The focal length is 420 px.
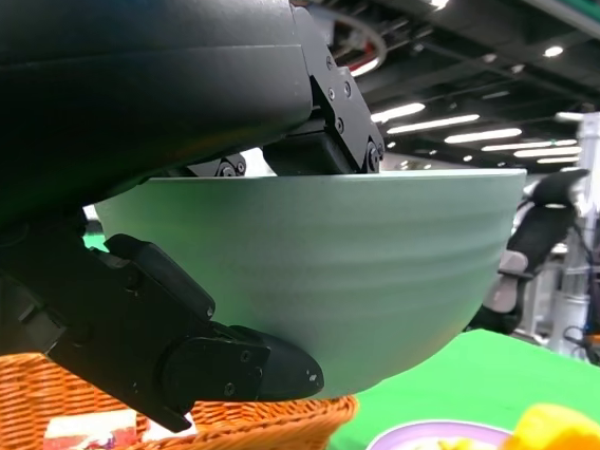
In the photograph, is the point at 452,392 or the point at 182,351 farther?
the point at 452,392

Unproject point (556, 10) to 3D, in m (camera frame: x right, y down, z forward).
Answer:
(2.301, -1.934, 3.612)

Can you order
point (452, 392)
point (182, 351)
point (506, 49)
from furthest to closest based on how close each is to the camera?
1. point (506, 49)
2. point (452, 392)
3. point (182, 351)

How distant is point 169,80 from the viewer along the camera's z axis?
57mm

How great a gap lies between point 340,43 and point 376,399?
5.067 m

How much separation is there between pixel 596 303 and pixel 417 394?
251.8 cm

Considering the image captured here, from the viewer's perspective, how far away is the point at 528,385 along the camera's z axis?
56.5cm

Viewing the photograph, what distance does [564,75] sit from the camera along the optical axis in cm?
462.3

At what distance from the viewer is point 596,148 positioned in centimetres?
221.5

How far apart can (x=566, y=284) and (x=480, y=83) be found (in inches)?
140.13

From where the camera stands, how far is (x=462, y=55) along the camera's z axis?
4.569 meters

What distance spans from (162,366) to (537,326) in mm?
3174

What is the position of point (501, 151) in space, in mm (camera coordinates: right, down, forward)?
(2797, -1021, 5622)

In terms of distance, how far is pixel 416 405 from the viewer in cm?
49.4

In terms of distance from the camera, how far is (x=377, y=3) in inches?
172.02

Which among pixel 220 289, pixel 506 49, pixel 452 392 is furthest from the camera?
pixel 506 49

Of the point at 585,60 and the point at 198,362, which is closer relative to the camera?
the point at 198,362

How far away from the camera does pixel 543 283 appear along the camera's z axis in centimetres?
269.0

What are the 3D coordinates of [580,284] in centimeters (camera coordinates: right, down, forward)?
(169.4, 36.0, 238.4)

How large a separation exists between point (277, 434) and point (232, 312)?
200 mm

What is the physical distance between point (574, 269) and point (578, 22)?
272.6cm

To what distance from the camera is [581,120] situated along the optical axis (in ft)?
7.464
